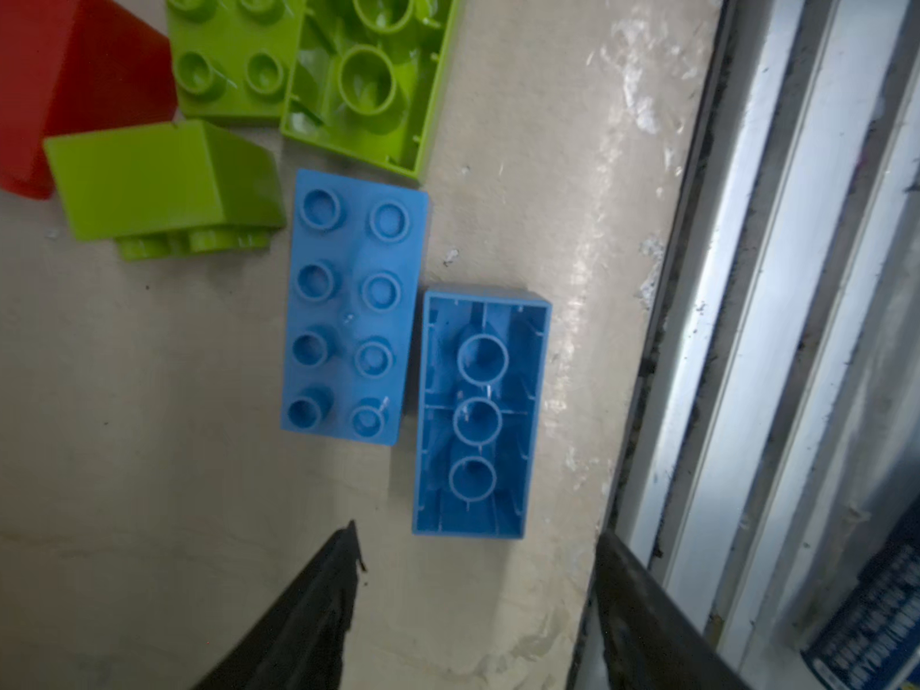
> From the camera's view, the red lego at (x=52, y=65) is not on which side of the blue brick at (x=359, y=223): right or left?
right
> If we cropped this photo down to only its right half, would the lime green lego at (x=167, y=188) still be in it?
no
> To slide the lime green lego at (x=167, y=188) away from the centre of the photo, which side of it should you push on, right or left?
right
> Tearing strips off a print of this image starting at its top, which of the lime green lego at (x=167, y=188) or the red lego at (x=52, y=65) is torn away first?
the red lego
